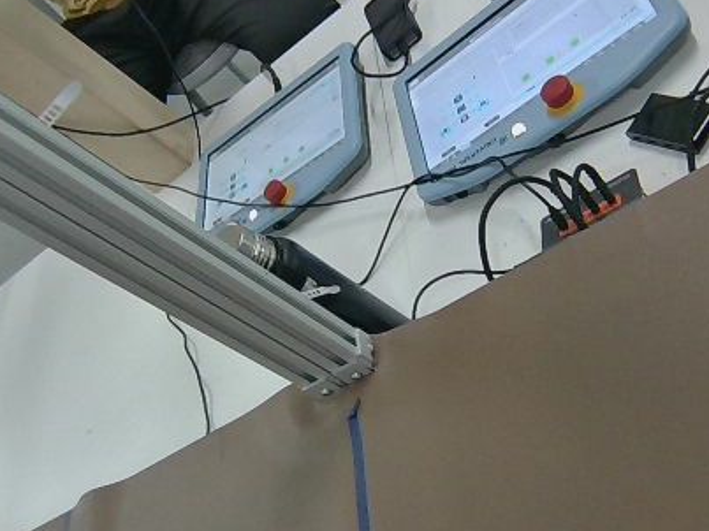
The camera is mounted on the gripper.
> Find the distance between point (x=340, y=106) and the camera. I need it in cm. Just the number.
102.7
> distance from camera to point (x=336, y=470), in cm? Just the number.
63.1
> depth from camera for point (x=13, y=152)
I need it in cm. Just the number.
45.8
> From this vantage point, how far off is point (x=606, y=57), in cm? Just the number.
75.9
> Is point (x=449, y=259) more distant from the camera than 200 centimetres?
No
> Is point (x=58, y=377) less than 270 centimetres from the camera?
Yes
